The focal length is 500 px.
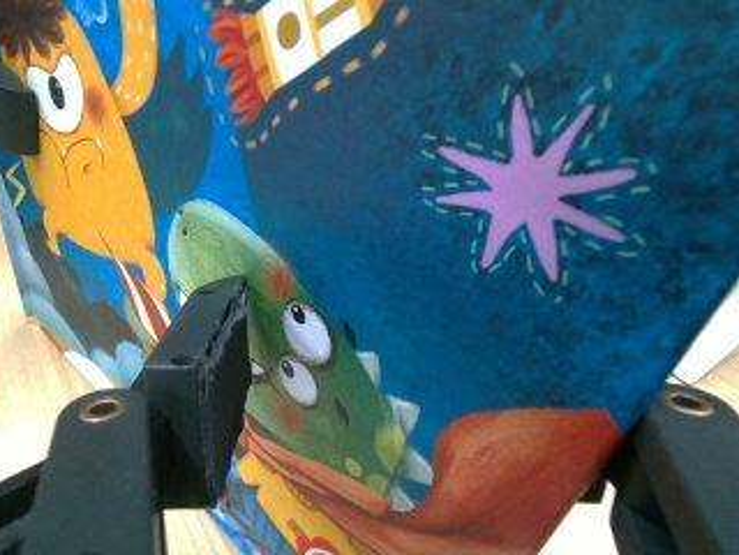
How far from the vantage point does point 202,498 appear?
0.235 feet

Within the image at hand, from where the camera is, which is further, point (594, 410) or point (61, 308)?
point (61, 308)

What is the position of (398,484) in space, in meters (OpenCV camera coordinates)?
(0.005, 0.037, 0.090)

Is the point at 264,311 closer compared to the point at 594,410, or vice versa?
the point at 594,410

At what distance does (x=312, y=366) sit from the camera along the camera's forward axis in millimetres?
94

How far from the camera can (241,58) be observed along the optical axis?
79 millimetres

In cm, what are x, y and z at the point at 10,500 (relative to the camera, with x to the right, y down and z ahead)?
(-4.6, 2.9, 6.0)

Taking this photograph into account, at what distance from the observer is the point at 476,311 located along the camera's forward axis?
70mm

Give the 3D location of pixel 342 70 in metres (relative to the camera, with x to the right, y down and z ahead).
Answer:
(-0.004, -0.029, 0.070)

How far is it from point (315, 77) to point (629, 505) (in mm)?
73

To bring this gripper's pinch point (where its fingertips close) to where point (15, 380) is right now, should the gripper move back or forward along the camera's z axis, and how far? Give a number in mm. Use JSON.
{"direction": "forward", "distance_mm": 84}

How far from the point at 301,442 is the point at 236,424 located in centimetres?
2.6

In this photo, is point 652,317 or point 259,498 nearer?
point 652,317

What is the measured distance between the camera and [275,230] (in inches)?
3.43

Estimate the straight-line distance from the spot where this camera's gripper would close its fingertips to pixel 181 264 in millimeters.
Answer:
45

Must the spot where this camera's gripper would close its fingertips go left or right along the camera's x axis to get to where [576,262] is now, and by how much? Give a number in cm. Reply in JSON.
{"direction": "right", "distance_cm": 2.6}

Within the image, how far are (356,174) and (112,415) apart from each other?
0.047m

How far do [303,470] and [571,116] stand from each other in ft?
0.297

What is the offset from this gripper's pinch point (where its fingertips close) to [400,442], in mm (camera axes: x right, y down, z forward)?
(7, 22, -27)

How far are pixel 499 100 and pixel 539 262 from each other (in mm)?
20

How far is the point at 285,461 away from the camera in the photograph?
11.8cm

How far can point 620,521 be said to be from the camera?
2.81 inches

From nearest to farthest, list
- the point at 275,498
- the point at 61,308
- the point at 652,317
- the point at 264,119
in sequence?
1. the point at 652,317
2. the point at 264,119
3. the point at 275,498
4. the point at 61,308

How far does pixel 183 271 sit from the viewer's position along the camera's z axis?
11.8cm

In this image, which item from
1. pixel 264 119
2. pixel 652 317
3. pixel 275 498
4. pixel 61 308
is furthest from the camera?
pixel 61 308

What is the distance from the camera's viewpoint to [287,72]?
0.075 m
